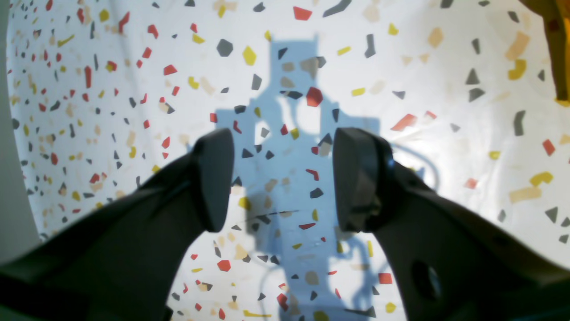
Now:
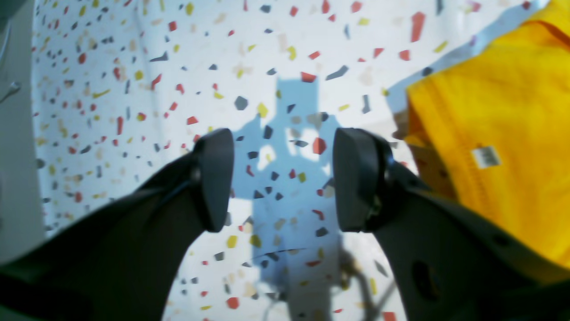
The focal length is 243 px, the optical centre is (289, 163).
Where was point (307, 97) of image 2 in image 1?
[301, 39]
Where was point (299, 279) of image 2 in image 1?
[292, 241]
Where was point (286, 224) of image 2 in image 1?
[278, 184]
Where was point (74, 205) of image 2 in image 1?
[51, 168]
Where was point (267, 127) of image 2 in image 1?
[255, 76]
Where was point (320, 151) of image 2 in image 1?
[316, 104]
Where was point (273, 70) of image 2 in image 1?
[261, 5]
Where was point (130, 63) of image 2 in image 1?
[94, 2]
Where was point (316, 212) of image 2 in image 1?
[311, 172]
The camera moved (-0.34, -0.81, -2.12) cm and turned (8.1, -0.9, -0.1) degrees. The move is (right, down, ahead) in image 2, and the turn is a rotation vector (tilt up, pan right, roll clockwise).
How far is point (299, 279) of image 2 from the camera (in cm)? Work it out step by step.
Match in image 1: (292, 241)
Lens distortion: small
With the camera's turn undone = (292, 241) rotated by (-8.1, 0.9, 0.1) degrees = (296, 281)
Shift in x = 296 − 299 = -3 px, too small to triangulate
Estimated depth ≈ 21.2 cm
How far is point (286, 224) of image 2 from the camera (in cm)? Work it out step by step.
Match in image 1: (278, 184)
Lens distortion: small
With the camera's turn undone = (278, 184) rotated by (-8.1, 0.9, 0.1) degrees = (282, 219)
Shift in y = 219 − 224 = -5 px, too small to triangulate
Estimated depth ≈ 21.5 cm
